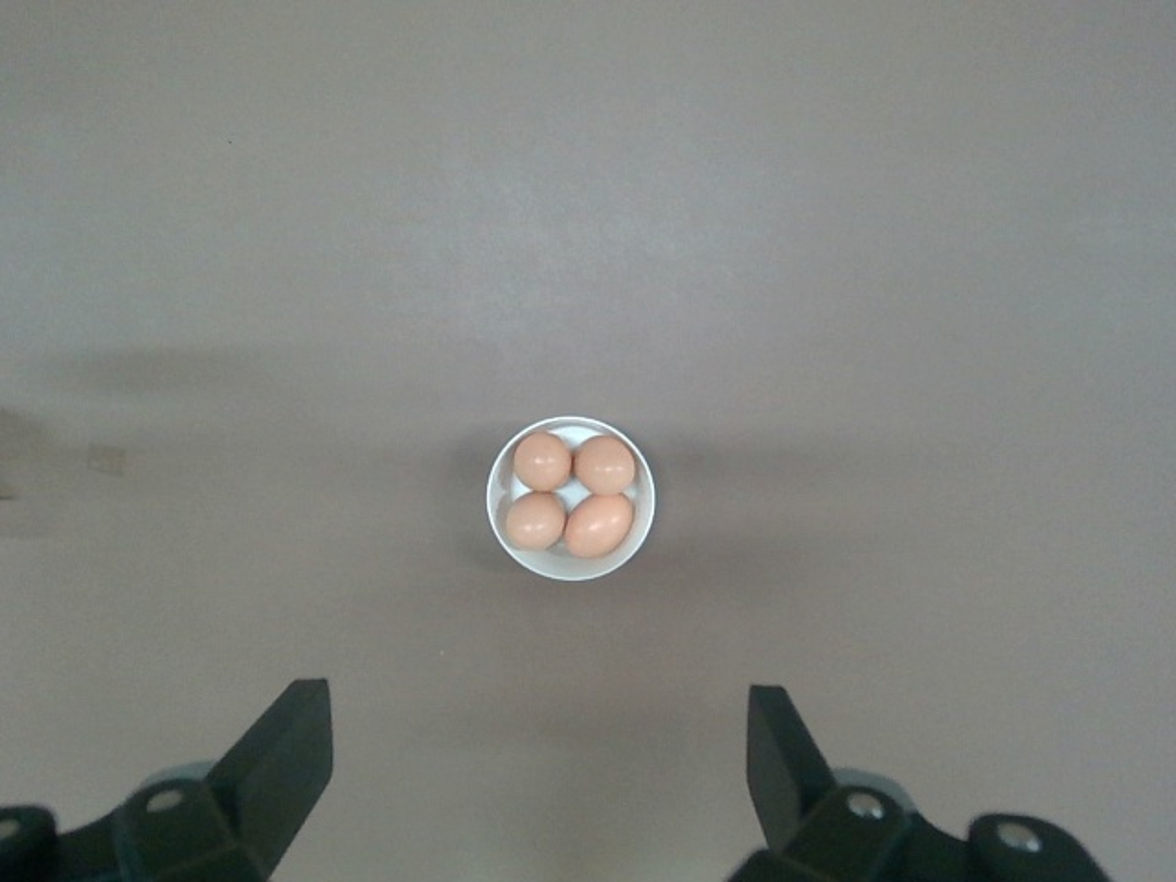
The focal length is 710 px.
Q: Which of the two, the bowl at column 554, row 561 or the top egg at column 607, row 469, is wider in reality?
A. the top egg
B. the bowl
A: B
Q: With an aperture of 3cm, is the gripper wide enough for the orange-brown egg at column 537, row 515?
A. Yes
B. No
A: B
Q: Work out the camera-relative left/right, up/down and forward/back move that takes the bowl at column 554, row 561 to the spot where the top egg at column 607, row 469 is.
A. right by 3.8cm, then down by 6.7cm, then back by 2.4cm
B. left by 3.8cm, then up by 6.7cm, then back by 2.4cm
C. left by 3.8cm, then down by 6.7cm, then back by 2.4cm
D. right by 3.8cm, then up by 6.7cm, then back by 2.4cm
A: D
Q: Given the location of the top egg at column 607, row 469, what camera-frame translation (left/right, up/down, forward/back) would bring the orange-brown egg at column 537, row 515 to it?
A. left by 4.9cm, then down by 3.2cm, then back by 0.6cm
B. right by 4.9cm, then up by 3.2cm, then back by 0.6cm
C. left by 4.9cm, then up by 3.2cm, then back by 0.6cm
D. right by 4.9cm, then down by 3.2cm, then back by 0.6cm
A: B
